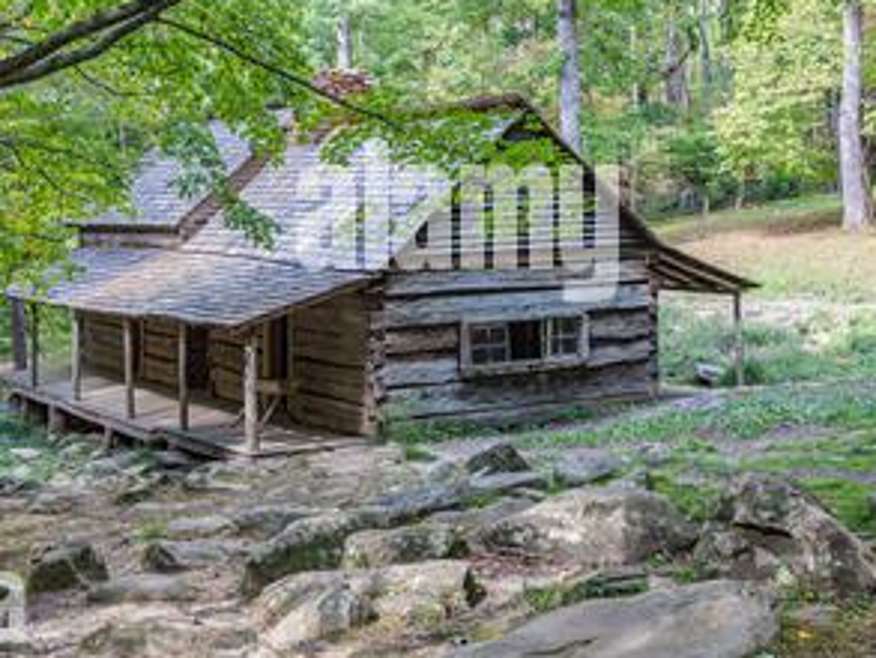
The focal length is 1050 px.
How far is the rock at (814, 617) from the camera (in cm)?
481.2
